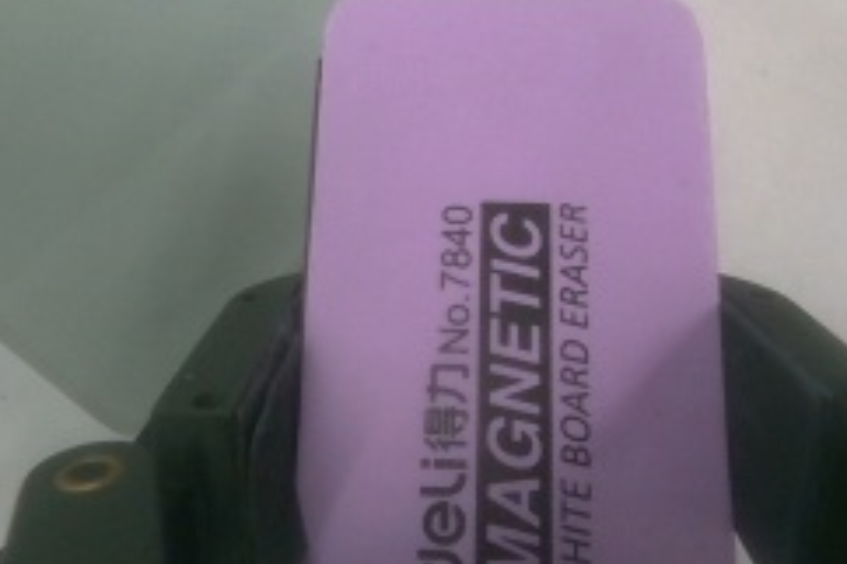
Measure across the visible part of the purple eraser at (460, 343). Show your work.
Real size ≈ 4.4 cm
Edge pixels: (306, 343), (719, 343)
Size in the image = 719 - 306 = 413 px
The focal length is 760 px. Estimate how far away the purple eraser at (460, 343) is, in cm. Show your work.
Distance = focal length × real size / size in the image = 760 × 4.4 / 413 = 8.1 cm
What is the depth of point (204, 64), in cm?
12.8
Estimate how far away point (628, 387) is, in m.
0.079
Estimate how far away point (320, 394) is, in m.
0.080
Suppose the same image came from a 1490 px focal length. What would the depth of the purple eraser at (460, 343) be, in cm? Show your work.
Distance = focal length × real size / size in the image = 1490 × 4.4 / 413 = 15.9 cm
